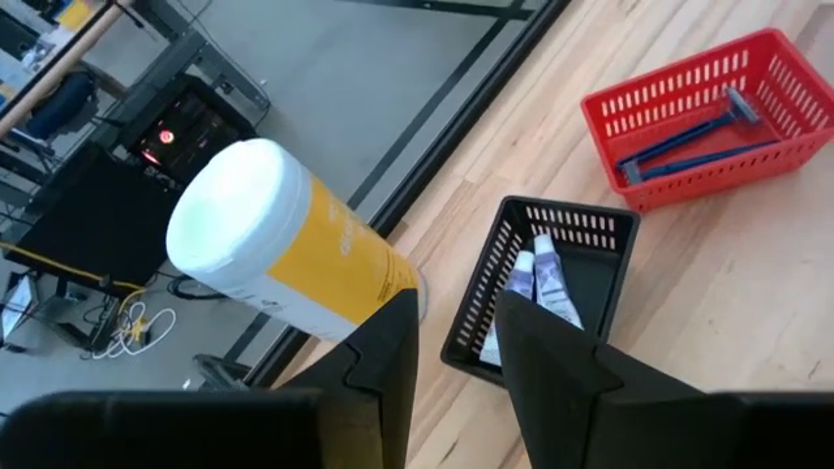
Prompt: what's the side-to-side gap from the fingers to the red basket at [705, 124]
Response: right 238 millimeters

Prompt: In the image, to point at the red basket at [705, 124], up or down for the end effector?
Response: up

Prompt: Teleop check — nudging the hand 500 millimeters forward, would it still be short of the black basket at [588, 282]? Reply YES or NO.
Response: NO

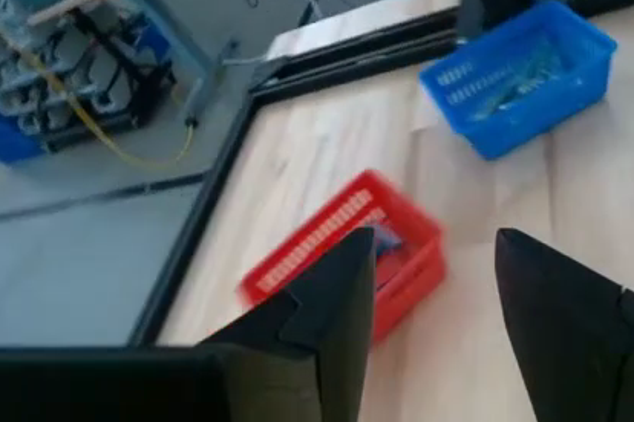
Prompt: what's the side-to-side gap from the fingers to the blue basket at [527, 118]
Response: right 104 millimeters

Prompt: Teleop check — nudging the hand 600 millimeters forward, would it still be short of the blue basket at [527, 118]? Reply YES or NO.
Response: NO

